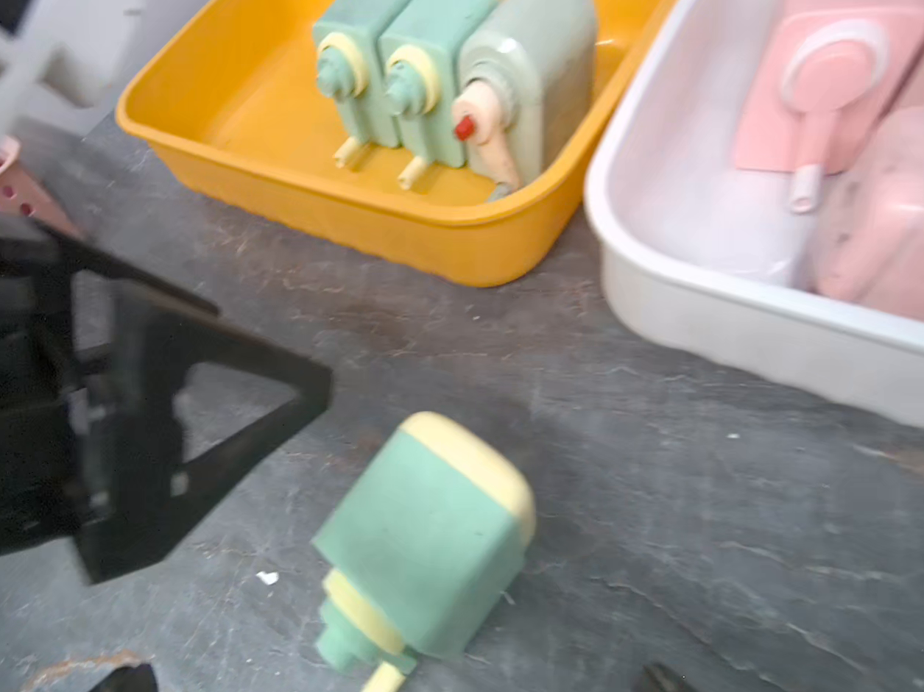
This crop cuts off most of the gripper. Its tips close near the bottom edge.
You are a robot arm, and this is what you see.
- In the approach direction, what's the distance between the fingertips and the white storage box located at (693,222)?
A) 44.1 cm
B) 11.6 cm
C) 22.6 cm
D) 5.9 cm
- C
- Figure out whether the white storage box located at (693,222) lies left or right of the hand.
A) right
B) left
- A
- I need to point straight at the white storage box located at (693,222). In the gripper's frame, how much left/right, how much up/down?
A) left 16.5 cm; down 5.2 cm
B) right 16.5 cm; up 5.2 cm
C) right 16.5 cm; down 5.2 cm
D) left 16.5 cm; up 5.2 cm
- B
